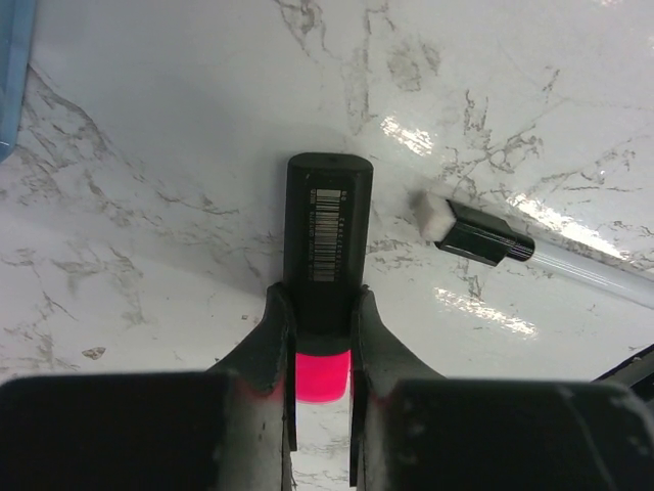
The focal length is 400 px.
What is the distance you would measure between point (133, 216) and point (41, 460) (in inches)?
4.29

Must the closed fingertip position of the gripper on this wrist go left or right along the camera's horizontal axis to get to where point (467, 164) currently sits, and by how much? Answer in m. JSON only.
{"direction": "right", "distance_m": 0.042}

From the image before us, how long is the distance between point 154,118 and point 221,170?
22 millimetres

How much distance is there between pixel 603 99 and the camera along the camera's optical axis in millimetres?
110

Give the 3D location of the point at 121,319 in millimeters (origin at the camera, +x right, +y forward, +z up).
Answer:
(-83, 157, -28)

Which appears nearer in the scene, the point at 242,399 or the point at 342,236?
the point at 242,399

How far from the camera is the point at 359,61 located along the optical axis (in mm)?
102

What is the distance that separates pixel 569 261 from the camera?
0.140 meters

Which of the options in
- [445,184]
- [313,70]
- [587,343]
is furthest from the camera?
[587,343]

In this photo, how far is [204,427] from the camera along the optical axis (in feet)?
0.104

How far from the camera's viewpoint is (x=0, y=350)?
165 mm

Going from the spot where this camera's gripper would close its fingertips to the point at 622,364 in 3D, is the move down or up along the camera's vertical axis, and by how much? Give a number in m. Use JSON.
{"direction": "down", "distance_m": 0.037}

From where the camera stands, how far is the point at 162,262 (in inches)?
5.49

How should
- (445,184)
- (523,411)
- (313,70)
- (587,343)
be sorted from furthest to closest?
(587,343)
(445,184)
(313,70)
(523,411)

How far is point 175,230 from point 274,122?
0.051m

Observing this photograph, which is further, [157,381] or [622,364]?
[622,364]

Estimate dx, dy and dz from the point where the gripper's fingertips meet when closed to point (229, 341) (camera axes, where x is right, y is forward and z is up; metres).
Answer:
(-0.042, 0.018, -0.021)

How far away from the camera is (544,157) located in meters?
0.120

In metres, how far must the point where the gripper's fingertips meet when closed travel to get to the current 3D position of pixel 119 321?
0.084

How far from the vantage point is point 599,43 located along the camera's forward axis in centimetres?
10.1

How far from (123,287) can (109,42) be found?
8.5 centimetres

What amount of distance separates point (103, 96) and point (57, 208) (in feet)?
0.141

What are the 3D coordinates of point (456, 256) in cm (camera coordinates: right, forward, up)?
(4.4, 14.3, -0.3)

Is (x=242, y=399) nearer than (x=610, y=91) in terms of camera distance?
Yes

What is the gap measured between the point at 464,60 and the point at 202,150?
7.5 cm

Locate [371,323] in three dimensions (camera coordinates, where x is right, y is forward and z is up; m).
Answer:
(0.010, 0.106, -0.020)

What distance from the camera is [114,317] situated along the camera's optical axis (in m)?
0.156
